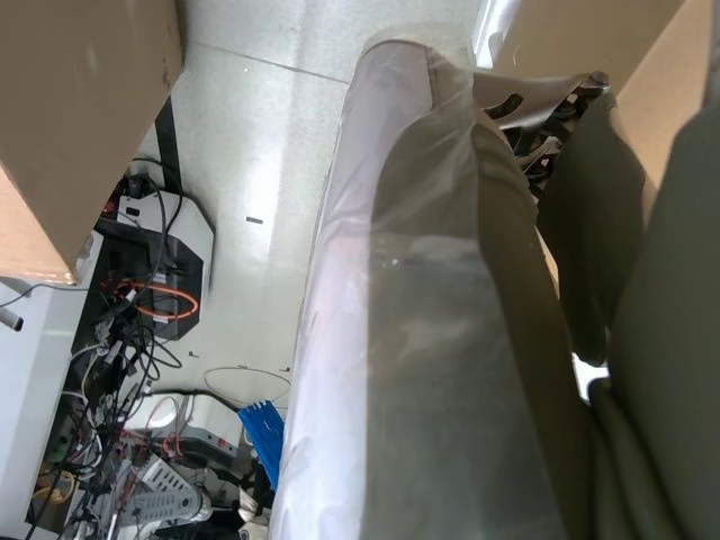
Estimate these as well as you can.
If you measured straight from the surface at 347,75 to the surface at 312,219 with a ruler, what would you get? Use inches. Round it.
Answer: In the real scene, the surface at 347,75 and the surface at 312,219 are separated by 16 inches, point to point.
How far does the camera sit from the surface at 312,219? Use inches. Round it.
Answer: The distance between the camera and the surface at 312,219 comes out to 43 inches.
Find the distance between the surface at 347,75 and the camera. Use inches. Round it.
Answer: The distance from the camera to the surface at 347,75 is 30 inches.
